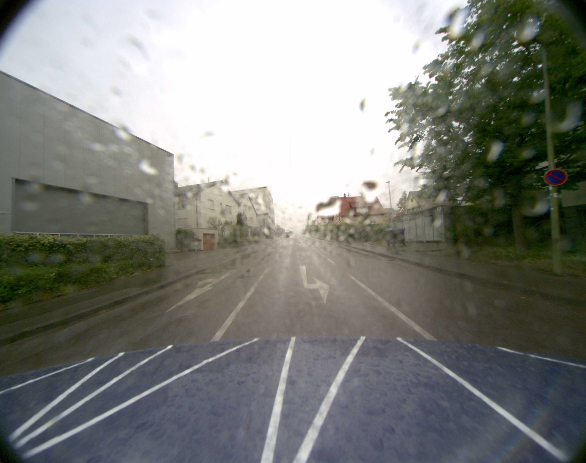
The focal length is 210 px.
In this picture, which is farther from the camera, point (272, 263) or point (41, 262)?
point (272, 263)

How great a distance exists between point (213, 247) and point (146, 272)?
18869mm

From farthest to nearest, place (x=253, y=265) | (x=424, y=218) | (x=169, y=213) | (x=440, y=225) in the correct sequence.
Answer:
1. (x=169, y=213)
2. (x=424, y=218)
3. (x=440, y=225)
4. (x=253, y=265)

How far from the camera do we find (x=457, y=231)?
11.6m

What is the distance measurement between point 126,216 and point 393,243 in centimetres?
2204

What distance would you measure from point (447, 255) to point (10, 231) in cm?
2299

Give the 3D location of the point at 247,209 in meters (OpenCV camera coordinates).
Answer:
(-11.70, -6.09, 51.42)

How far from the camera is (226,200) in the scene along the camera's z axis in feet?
116

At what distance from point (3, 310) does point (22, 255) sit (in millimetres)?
1924

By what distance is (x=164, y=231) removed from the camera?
21.2m

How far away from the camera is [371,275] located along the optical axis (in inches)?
289

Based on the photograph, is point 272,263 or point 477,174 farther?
point 272,263

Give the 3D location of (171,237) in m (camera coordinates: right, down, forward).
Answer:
(-13.10, 0.45, 22.03)

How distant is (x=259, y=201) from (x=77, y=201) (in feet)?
165

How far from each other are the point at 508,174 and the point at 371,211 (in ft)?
139

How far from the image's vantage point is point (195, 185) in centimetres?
3483

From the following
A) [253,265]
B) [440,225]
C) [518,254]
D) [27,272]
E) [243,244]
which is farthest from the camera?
[243,244]

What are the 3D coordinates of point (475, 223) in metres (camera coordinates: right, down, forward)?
(11.42, -0.65, 12.99)

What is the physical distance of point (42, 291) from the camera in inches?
205

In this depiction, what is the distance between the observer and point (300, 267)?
9.62 m

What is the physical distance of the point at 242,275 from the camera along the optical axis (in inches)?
333

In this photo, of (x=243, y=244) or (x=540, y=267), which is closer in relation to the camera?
(x=540, y=267)

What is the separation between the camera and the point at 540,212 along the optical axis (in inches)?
437
